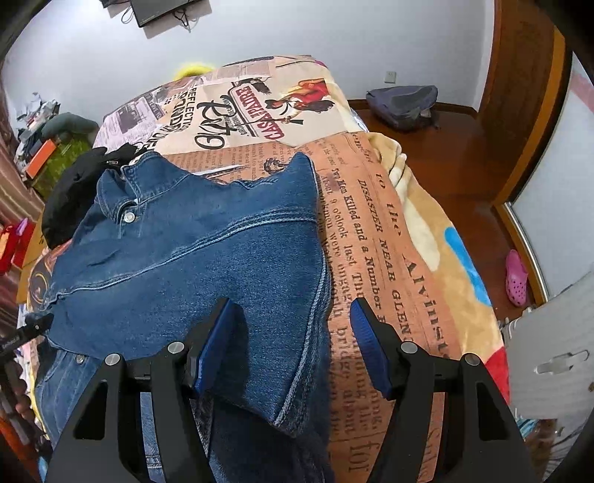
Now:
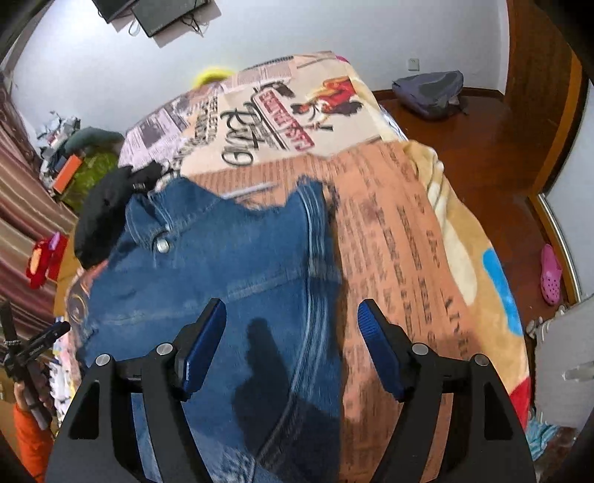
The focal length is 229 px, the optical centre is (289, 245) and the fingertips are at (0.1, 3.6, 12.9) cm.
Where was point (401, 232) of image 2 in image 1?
[362, 200]
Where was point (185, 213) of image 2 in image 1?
[155, 186]
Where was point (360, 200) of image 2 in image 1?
[324, 174]
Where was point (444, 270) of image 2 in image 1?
[405, 238]
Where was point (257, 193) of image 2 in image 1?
[225, 173]
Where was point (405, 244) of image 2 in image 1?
[366, 210]
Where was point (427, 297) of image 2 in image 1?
[389, 257]
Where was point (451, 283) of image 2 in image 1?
[413, 251]
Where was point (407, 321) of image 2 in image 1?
[370, 274]
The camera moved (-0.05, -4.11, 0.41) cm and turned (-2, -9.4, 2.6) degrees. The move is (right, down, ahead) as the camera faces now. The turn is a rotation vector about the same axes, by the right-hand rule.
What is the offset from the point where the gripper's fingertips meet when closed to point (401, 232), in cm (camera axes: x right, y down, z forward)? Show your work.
Match in image 1: (362, 200)
Lens distortion: small
With the camera's turn undone = (362, 200) rotated by (2, 9.4, -2.6) degrees = (404, 184)
Shift in y = 184 - 232 = -48 px
Pixels from centre = 184 - 245 = -61 px
Depth = (focal length × move down - pixels from centre × move ahead) / shift = (229 × (-4.11) - (-61) × 0.41) / (-48) = (-941.19 - (-25.01)) / (-48) = -916.18 / (-48) = 19.1 cm
Right of the camera ≈ 10.2 cm
Down from the camera ≈ -1.2 cm
From the fingertips = (right, down, depth) - fingertips = (10.2, -1.2, 19.1) - (0.1, 3.6, 12.9) = (10.1, -4.8, 6.2) cm
Between the fingers? no
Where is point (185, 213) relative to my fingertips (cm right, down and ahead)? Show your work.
Match in image 1: (155, 186)
Lens distortion: too large to triangulate
Depth ≈ 30.1 cm
Right of the camera ≈ -14.8 cm
Down from the camera ≈ -4.6 cm
From the fingertips = (right, down, depth) - fingertips = (-14.8, -4.6, 30.1) - (0.1, 3.6, 12.9) = (-14.9, -8.2, 17.2) cm
Between the fingers? no
